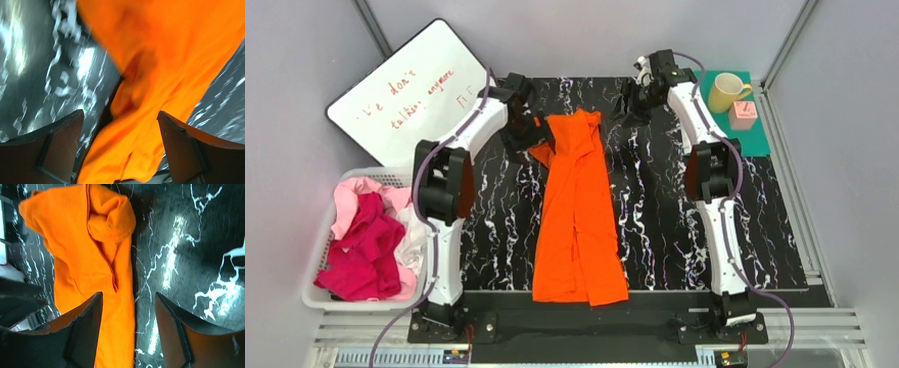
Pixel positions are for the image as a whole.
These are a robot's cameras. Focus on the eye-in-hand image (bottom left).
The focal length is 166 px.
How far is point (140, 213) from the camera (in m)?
0.18
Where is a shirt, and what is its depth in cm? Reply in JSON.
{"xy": [81, 243], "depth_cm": 21.9}
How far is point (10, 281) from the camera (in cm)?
31.0
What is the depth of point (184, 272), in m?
0.18
